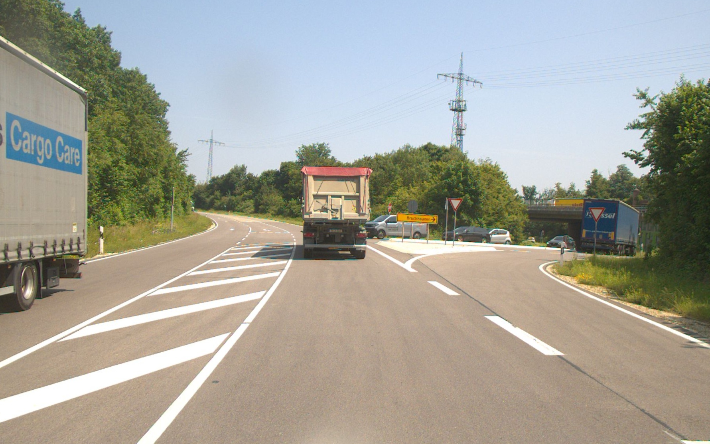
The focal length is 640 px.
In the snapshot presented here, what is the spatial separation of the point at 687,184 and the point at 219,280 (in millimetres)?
16995

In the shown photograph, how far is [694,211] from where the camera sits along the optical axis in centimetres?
2253

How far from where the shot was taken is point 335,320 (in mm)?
9675

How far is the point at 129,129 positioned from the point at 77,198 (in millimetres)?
39631

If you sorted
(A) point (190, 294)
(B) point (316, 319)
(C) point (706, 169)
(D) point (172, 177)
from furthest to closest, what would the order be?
(D) point (172, 177), (C) point (706, 169), (A) point (190, 294), (B) point (316, 319)

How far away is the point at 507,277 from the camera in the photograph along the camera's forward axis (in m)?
18.5

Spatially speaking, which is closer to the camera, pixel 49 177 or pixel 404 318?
pixel 404 318

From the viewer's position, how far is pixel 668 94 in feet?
102

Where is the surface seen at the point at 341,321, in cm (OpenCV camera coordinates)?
(-20, 142, 961)

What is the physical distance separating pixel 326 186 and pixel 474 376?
1801 centimetres

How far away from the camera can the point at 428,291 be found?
14000 millimetres

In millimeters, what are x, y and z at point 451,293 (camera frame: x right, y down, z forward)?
(2047, 1450, 13639)

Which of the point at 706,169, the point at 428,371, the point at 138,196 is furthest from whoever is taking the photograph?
the point at 138,196

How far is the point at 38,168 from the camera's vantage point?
10681 millimetres

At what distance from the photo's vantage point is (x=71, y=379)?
5951mm

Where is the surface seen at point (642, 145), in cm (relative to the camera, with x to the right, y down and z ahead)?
(1452, -366, 3243)

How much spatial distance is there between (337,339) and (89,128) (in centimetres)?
809

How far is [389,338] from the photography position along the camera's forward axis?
27.6 feet

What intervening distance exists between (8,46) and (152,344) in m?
5.09

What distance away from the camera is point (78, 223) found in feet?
42.0

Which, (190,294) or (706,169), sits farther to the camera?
(706,169)

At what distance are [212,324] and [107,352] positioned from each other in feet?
6.89

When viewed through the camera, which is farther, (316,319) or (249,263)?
(249,263)
